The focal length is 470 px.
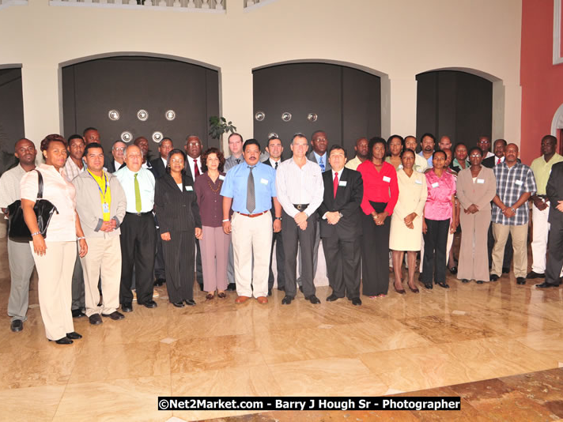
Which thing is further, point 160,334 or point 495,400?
point 160,334

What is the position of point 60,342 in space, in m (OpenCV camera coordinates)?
(-1.88, 1.12, 4.08)

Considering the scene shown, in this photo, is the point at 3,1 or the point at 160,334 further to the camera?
the point at 3,1

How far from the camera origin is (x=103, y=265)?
15.3ft

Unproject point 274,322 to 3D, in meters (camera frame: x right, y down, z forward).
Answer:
(-0.06, 1.08, 4.54)

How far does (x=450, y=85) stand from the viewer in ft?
39.0

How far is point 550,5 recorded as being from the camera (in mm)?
10547

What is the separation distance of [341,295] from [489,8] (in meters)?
9.27

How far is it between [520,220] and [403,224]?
171 cm

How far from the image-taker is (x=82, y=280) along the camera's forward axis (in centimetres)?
491

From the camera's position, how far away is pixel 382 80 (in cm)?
1107

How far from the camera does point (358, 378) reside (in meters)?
3.32

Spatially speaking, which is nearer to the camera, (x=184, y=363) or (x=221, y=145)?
(x=184, y=363)

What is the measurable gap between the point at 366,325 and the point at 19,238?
124 inches

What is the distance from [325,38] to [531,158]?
5.81m

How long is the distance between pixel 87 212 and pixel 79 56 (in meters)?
6.20

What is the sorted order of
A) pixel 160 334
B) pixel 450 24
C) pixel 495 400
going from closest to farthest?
pixel 495 400
pixel 160 334
pixel 450 24

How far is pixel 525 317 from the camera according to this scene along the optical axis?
14.9 feet

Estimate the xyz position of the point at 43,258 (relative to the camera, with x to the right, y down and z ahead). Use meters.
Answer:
(-1.97, 0.40, 3.96)

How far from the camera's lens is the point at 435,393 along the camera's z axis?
3.10 metres

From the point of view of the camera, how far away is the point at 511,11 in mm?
11297

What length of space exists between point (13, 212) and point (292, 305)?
9.21 feet

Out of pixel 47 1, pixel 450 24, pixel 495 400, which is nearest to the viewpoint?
pixel 495 400
